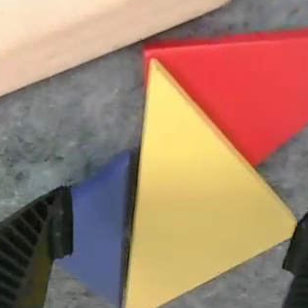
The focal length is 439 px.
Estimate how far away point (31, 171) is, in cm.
14.8
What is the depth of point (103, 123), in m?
0.140
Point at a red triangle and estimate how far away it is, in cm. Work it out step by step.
Location: (270, 86)
Edges: (274, 32), (285, 141)
Span in the image = sqrt((285 - 274)**2 + (141 - 32)**2) = 110 px
True span ~ 3.4 cm
Depth = focal length * true span / span in the image = 439 * 3.4 / 110 = 13.6 cm
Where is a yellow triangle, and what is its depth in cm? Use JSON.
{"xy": [192, 182], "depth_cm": 13.5}
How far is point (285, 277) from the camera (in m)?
0.167
